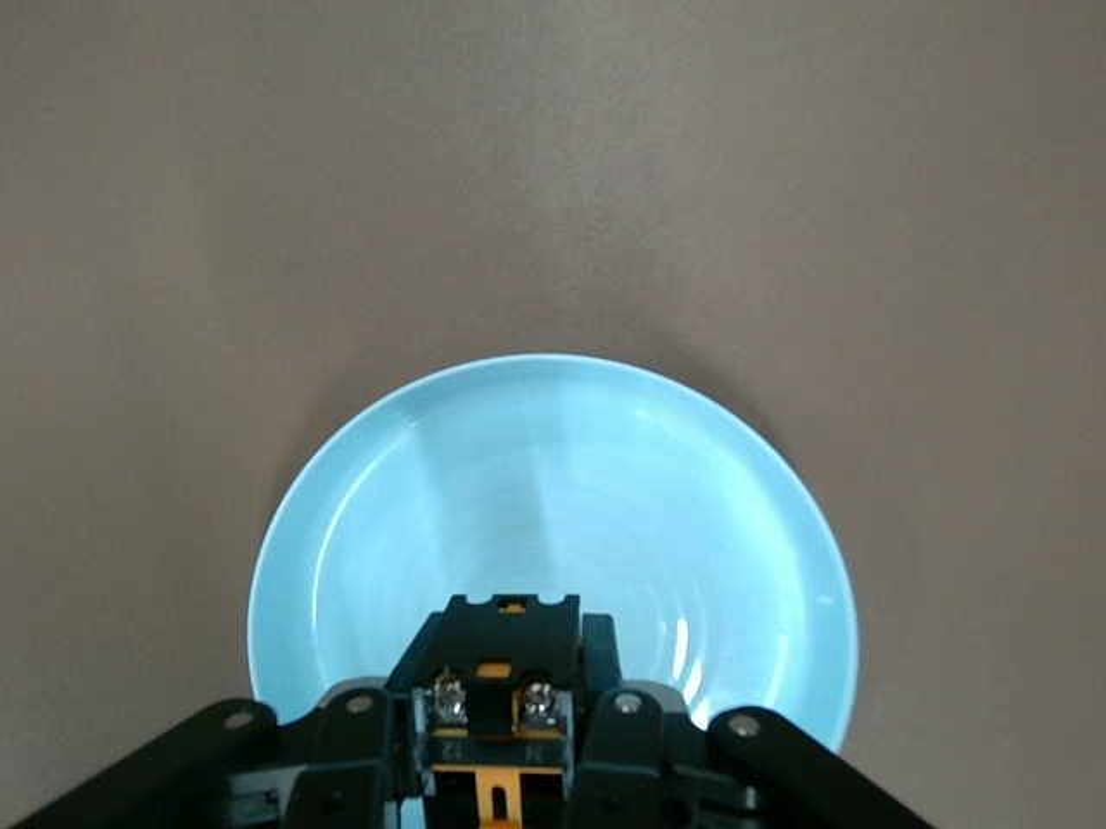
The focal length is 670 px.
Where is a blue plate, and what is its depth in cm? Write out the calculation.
Position in the image: (550, 475)
Opposite edges: (269, 530), (840, 559)
Apparent span = sqrt((840 - 269)**2 + (559 - 530)**2) = 572 px
Actual span ~ 17.0 cm
Depth = focal length * actual span / apparent span = 670 * 17.0 / 572 = 19.9 cm
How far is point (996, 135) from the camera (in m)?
0.195
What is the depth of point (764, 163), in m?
0.199
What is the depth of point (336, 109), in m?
0.202
